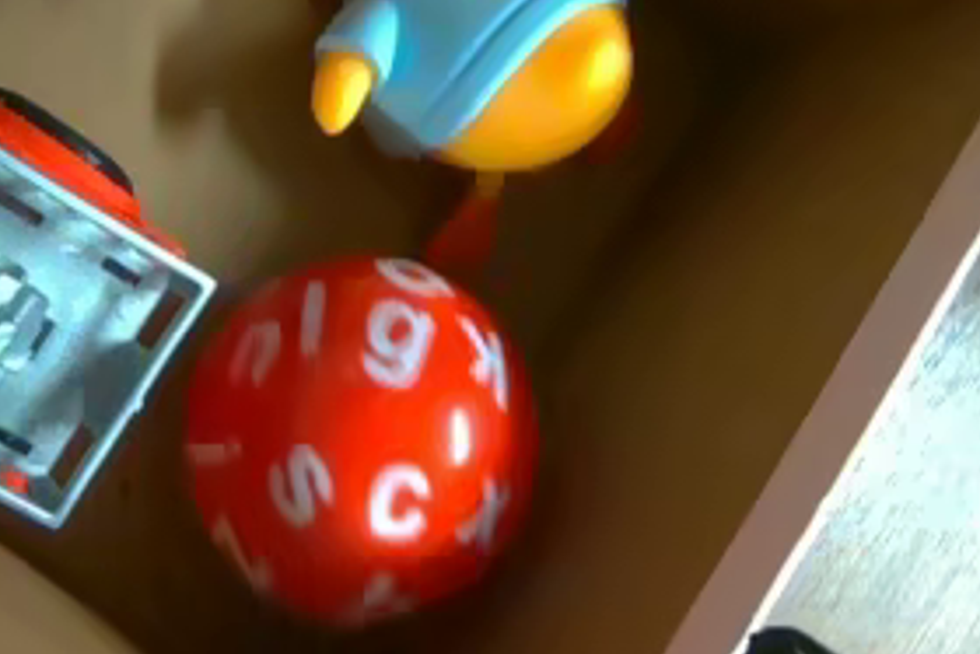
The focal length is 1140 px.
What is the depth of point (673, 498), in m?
0.191
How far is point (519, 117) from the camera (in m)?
0.210
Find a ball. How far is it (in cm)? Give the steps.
Pixel: (358, 400)
Edge pixels: (303, 270), (415, 605)
Span in pixels = √((415 − 303)² + (605 − 270)²) = 353 px
Physical span ≈ 6.3 cm
Depth = focal length × physical span / span in pixels = 1140 × 6.3 / 353 = 20.3 cm
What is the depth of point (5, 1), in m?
0.217
